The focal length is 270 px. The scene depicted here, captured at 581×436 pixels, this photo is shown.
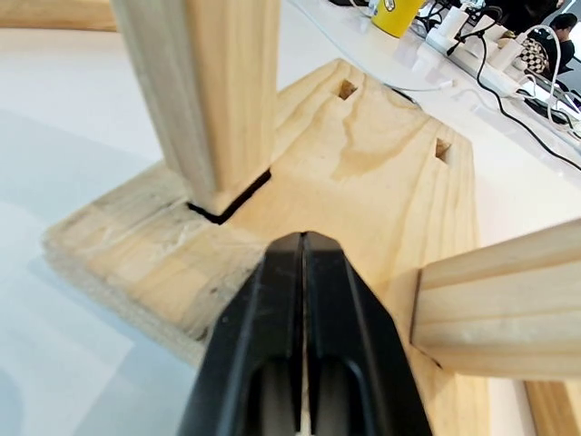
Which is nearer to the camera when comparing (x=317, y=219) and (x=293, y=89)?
(x=317, y=219)

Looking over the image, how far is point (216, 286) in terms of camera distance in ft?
0.288

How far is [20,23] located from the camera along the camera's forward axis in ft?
0.549

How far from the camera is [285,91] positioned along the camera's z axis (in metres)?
0.171

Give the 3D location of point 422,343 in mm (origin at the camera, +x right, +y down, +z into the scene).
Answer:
(46, 41, 100)

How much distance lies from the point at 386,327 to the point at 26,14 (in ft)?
0.880

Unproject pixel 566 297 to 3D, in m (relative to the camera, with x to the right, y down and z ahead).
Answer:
(0.073, 0.018, 0.073)

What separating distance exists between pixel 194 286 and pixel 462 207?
158 mm

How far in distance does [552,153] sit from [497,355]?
609 millimetres

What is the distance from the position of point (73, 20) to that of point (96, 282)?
20.9cm

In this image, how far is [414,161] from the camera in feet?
0.580

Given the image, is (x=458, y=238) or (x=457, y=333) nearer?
(x=457, y=333)

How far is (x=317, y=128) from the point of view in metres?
0.159

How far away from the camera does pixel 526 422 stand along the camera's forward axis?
13.7 cm

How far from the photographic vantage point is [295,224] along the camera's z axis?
0.113 m

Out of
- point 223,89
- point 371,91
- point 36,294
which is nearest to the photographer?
point 223,89

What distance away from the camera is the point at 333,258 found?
78 mm

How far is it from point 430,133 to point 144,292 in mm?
218

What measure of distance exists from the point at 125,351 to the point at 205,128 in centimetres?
7.4

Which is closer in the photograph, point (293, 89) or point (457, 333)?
point (457, 333)

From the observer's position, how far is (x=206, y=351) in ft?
0.195

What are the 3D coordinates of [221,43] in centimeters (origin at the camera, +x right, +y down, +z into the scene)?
(-1.7, -4.2, 6.2)

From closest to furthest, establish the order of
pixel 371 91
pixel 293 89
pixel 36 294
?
pixel 36 294
pixel 293 89
pixel 371 91
